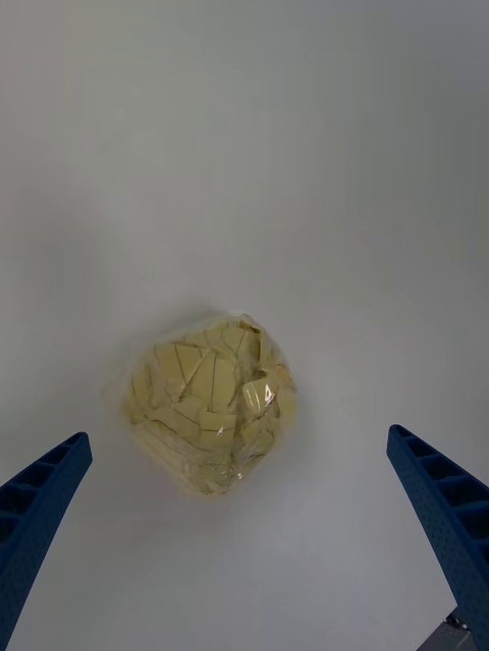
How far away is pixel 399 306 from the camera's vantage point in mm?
210

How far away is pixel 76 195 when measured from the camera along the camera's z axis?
0.20 meters

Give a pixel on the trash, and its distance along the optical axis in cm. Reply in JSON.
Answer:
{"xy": [210, 402], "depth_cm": 13.0}

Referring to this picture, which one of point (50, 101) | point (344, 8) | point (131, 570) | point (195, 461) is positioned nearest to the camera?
point (195, 461)

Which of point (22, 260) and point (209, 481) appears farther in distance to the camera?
point (22, 260)

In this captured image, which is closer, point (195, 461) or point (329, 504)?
point (195, 461)

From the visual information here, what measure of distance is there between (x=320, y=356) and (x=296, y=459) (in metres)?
0.05

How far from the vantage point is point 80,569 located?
0.17 meters

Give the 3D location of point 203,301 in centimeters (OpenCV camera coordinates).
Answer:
(-1.9, -1.3, 19.6)

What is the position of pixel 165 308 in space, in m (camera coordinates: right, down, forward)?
(-0.037, -0.009, 0.193)

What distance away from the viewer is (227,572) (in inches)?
7.17

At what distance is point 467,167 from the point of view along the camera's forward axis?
0.23 metres

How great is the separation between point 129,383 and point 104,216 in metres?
0.09

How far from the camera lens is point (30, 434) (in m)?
0.18

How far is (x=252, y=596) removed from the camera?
183mm

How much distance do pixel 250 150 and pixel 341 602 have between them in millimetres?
231

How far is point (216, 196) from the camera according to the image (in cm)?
20.5

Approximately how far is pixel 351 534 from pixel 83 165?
225 mm
